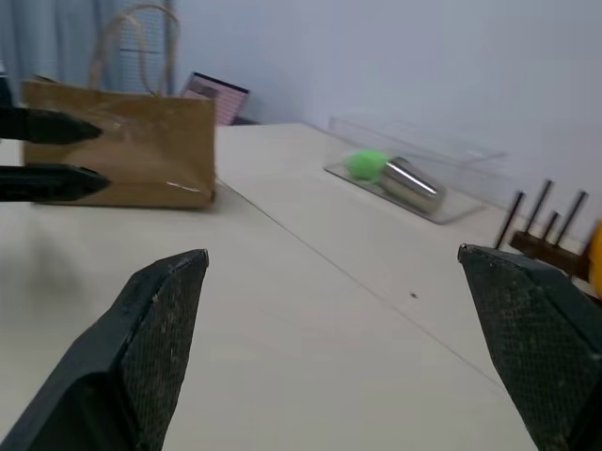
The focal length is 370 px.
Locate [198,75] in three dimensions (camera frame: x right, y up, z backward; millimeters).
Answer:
(-307, 465, -1150)

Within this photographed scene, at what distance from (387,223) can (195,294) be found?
425 millimetres

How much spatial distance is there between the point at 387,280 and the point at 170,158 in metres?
0.268

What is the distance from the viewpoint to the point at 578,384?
6.0cm

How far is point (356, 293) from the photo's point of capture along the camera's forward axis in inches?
13.47

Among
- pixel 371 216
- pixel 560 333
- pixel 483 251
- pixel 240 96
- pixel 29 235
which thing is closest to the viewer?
pixel 560 333

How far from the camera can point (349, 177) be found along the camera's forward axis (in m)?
0.591

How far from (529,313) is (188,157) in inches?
15.46

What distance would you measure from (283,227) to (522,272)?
36.7 centimetres

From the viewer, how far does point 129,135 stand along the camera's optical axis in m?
0.405

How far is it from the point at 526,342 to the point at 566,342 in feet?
0.036

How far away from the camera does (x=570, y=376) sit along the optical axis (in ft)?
0.201

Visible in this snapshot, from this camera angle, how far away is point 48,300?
0.271m

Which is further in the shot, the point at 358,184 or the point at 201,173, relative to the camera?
the point at 358,184

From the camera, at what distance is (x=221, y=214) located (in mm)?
439

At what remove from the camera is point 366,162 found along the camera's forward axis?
0.559 m

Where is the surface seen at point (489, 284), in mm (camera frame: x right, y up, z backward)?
(45, -14, -87)

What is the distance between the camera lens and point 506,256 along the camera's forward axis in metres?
0.084

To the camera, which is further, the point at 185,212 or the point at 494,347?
the point at 185,212

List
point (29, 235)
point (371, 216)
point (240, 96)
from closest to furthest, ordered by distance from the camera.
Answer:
point (29, 235) < point (371, 216) < point (240, 96)

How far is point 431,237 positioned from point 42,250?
1.395 feet

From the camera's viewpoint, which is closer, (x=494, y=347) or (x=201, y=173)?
(x=494, y=347)

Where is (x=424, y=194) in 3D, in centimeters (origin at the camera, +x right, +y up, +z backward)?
(17.6, 4.2, -50.8)
